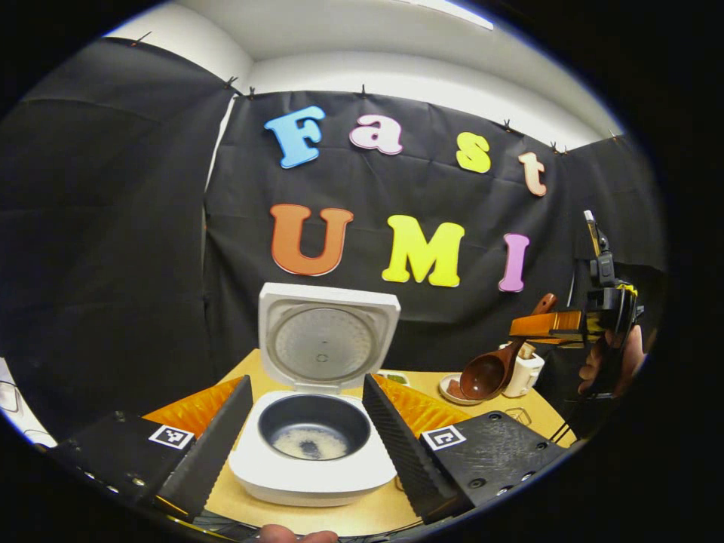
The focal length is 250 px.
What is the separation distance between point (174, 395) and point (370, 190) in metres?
1.209

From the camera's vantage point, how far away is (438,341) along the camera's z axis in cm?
93.4

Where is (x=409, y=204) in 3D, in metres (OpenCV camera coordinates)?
(0.190, -0.290, 0.892)

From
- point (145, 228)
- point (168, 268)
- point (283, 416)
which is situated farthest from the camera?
point (168, 268)

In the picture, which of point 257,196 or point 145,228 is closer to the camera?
point 145,228

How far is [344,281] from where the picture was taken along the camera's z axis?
0.885 meters

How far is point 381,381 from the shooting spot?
0.448ft

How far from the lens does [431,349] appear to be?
93.4 centimetres

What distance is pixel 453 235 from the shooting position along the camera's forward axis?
2.996 ft

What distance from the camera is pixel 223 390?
104mm

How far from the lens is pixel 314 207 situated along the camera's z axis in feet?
2.813

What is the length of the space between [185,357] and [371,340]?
790 mm

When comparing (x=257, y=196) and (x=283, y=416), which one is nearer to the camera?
(x=283, y=416)

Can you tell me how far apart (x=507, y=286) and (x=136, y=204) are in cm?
141.0

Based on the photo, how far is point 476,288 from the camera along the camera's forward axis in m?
0.928

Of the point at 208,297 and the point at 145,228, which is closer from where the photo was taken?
the point at 145,228

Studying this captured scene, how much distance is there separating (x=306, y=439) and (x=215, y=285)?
0.749 m

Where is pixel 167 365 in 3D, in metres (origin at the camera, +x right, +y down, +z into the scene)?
(-0.688, 0.399, 0.600)

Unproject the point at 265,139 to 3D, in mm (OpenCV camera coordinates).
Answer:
(-369, -635, 804)

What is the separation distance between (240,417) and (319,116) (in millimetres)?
1100

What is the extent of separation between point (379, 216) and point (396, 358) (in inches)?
25.03

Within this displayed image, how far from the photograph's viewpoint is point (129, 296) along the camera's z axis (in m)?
0.463

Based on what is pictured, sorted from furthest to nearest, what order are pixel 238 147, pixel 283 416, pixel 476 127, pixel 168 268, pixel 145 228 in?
pixel 476 127
pixel 238 147
pixel 168 268
pixel 145 228
pixel 283 416
